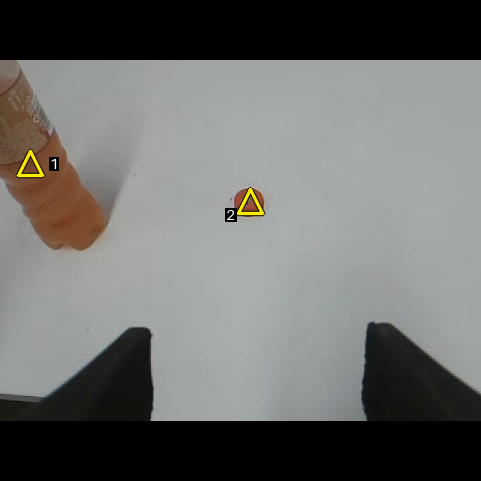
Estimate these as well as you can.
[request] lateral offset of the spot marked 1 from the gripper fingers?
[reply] left by 0.170 m
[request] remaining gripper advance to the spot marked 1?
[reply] about 0.257 m
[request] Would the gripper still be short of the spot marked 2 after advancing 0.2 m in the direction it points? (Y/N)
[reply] Y
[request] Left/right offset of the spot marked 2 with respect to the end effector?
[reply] left by 0.003 m
